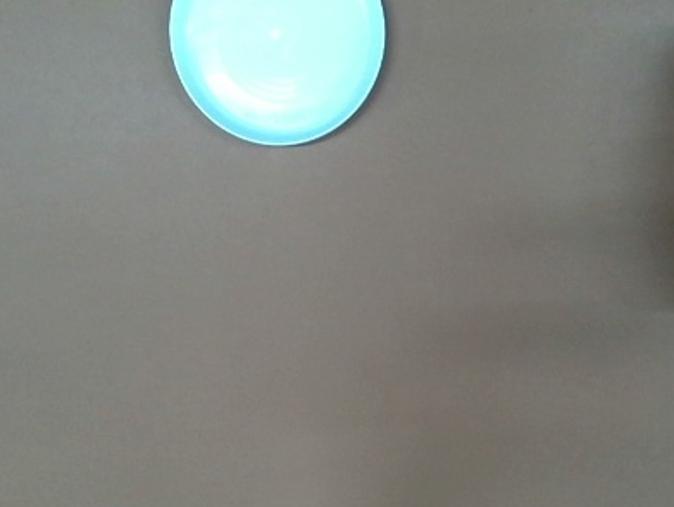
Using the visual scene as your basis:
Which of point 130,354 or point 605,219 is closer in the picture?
point 605,219

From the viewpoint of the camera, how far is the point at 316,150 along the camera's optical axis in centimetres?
61.8

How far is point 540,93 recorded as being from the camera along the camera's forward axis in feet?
1.958

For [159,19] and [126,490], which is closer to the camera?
[159,19]

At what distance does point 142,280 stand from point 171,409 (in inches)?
5.23

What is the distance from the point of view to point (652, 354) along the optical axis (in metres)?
0.625

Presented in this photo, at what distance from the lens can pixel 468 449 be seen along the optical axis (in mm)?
652

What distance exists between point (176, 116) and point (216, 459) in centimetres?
33.7

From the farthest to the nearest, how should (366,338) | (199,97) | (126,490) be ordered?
1. (126,490)
2. (366,338)
3. (199,97)

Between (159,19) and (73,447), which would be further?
(73,447)

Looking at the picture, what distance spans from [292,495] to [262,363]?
14.5 centimetres

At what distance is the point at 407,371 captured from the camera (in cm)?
64.3

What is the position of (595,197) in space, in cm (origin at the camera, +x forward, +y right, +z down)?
(60.7, 23.8, -5.1)

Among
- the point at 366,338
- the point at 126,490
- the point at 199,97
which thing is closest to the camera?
the point at 199,97

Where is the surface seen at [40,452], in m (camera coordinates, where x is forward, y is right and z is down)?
(0.681, -0.303, 0.204)

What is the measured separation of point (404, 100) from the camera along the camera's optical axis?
1.988 ft

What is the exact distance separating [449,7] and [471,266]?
230 millimetres

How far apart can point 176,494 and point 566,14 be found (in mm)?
591

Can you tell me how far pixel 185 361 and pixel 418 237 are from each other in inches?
10.11

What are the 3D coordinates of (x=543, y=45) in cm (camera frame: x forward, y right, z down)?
(59.1, 18.2, -18.2)

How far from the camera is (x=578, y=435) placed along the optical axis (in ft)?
2.109

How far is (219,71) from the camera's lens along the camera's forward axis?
0.605 meters

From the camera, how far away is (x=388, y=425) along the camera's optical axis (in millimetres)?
653
